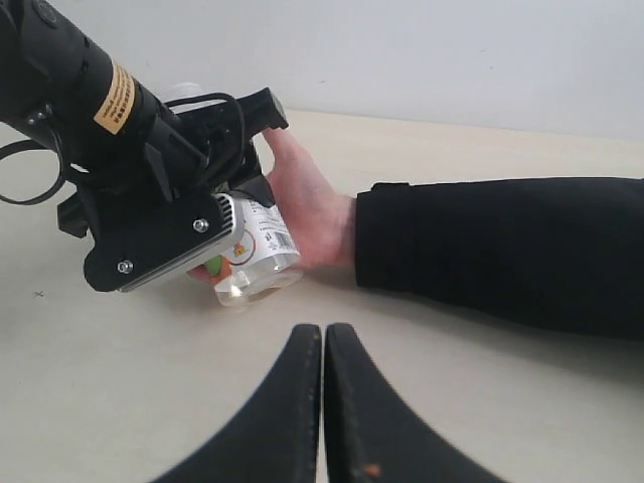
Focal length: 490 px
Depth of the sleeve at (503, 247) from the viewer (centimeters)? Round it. Maybe 36 centimetres.
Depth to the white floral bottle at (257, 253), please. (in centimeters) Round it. Approximately 32 centimetres.
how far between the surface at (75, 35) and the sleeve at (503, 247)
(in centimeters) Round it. They're about 29 centimetres apart.
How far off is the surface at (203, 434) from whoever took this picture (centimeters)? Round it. It's 33 centimetres away.
